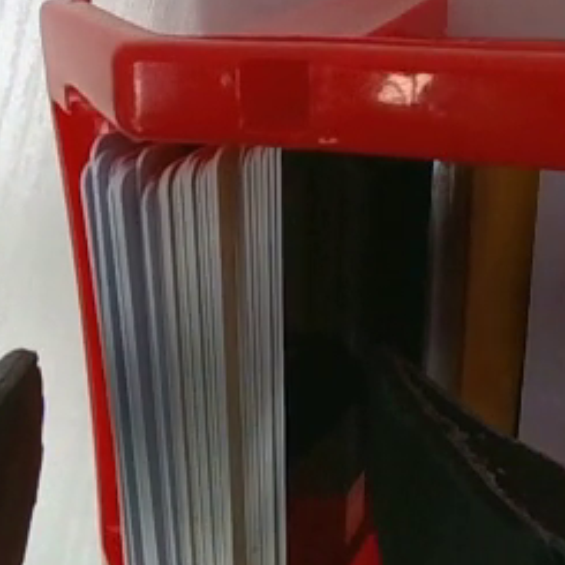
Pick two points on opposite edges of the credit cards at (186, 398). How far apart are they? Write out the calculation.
Real size ≈ 2.4 cm
Endpoints: (108, 400), (284, 396)
Size in the image = √((284 − 108)² + (400 − 396)²) = 176 px
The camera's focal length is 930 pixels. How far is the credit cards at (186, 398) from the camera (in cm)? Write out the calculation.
Distance = focal length × real size / size in the image = 930 × 2.4 / 176 = 12.7 cm
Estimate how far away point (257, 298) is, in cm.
11.8
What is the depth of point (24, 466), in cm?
13.5
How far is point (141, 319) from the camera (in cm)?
11.9
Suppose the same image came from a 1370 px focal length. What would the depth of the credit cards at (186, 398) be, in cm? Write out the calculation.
Distance = focal length × real size / size in the image = 1370 × 2.4 / 176 = 18.7 cm
